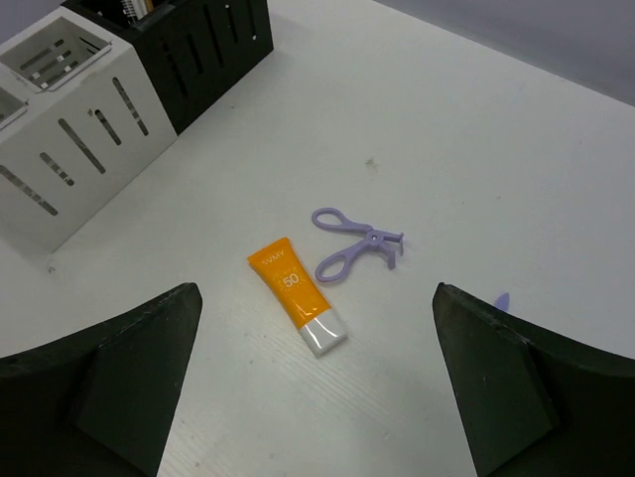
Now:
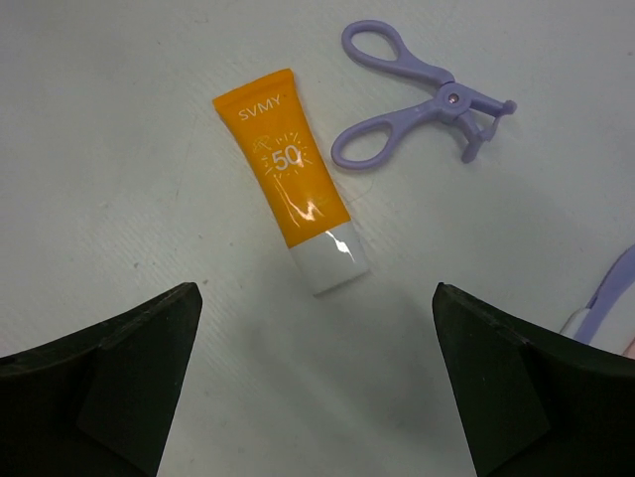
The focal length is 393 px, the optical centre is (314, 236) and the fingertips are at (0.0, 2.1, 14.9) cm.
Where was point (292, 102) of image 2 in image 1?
[290, 253]
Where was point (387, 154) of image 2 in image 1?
[345, 271]
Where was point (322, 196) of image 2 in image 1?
[313, 297]
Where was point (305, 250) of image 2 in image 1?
[308, 328]
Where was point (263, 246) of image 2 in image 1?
[282, 335]
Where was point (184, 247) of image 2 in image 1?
[235, 342]
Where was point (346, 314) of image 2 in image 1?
[339, 366]
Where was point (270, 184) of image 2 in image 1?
[283, 295]
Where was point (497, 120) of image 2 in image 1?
[401, 244]
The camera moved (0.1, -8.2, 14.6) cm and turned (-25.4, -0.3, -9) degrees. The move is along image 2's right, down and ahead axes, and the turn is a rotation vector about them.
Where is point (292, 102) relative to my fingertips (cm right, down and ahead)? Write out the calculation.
Match in image 1: (290, 253)
Lens distortion: small
Without the rotation = (290, 253) rotated by (25.4, 0.3, 9) degrees = (302, 66)
Disparity in y = 66 - 102 = -36 px
Pixels from centre = 66 - 236 = -170 px
Depth = (focal length * move down - pixels from centre * move ahead) / disparity = (393 * (-8.2) - (-170) * 14.6) / (-36) = (-3222.6 - (-2482)) / (-36) = -740.6 / (-36) = 20.6 cm
Right of the camera = (x - centre x) * depth / focal length = (292 - 314) * 20.6 / 393 = -1.2 cm
Down from the camera = (y - centre y) * depth / focal length = (102 - 236) * 20.6 / 393 = -7.0 cm
From the fingertips = (right, down, depth) - fingertips = (-1.2, -7.0, 20.6) - (0.0, 2.1, 14.9) = (-1.2, -9.1, 5.7) cm
Between the fingers? no
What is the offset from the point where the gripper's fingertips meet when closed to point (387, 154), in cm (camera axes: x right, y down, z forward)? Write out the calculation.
Match in image 1: (345, 271)
Lens distortion: small
Without the rotation = (345, 271) rotated by (25.4, 0.3, 9) degrees = (357, 96)
Disparity in y = 96 - 154 = -58 px
Pixels from centre = 96 - 236 = -140 px
Depth = (focal length * move down - pixels from centre * move ahead) / disparity = (393 * (-8.2) - (-140) * 14.6) / (-58) = (-3222.6 - (-2044)) / (-58) = -1178.6 / (-58) = 20.3 cm
Right of the camera = (x - centre x) * depth / focal length = (387 - 314) * 20.3 / 393 = 3.8 cm
Down from the camera = (y - centre y) * depth / focal length = (154 - 236) * 20.3 / 393 = -4.2 cm
From the fingertips = (right, down, depth) - fingertips = (3.8, -4.2, 20.3) - (0.0, 2.1, 14.9) = (3.8, -6.3, 5.4) cm
Between the fingers? no
